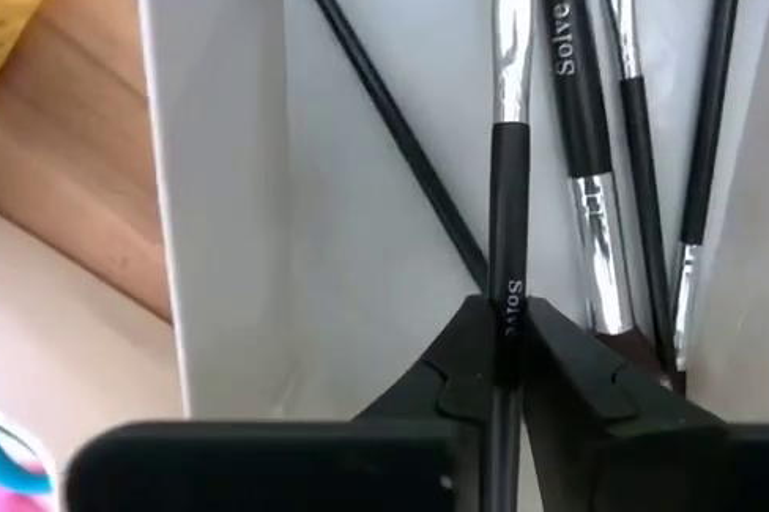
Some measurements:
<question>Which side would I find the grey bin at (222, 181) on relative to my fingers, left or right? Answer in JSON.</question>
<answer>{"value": "left"}</answer>
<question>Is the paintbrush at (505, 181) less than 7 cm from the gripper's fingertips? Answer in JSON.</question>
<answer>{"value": true}</answer>
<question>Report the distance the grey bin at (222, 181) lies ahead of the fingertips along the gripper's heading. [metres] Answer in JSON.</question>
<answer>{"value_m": 0.007}</answer>
